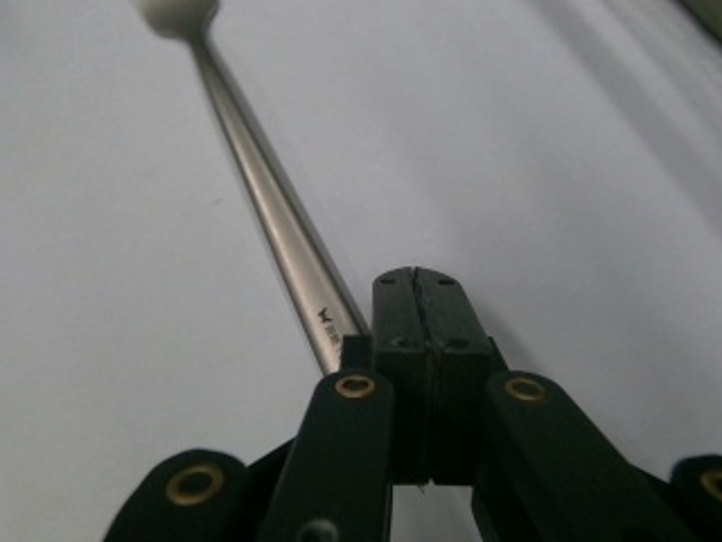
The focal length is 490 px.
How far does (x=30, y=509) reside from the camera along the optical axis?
0.367ft

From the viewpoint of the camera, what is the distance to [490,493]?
0.224 ft

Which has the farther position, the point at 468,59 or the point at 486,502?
the point at 468,59

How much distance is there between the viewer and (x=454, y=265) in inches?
4.58

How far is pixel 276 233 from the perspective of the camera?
12.4cm

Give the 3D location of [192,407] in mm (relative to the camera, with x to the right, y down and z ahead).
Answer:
(-39, 32, 114)

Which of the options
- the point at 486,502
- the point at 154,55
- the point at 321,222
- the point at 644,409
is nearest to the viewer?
the point at 486,502

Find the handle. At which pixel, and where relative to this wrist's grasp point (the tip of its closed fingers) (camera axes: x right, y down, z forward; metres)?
[269,204], offset (-0.033, -0.024, 0.014)

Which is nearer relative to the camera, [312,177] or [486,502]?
[486,502]

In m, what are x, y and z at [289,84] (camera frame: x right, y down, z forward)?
(-0.020, -0.052, 0.136)

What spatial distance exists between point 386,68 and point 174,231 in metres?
0.07

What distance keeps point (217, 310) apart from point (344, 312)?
3.2cm

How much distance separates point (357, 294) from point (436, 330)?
42mm

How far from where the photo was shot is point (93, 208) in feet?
0.43

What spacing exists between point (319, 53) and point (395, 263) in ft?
0.22

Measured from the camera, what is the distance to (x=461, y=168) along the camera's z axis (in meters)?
0.12

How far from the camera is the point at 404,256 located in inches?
4.66

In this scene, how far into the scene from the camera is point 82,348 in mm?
121
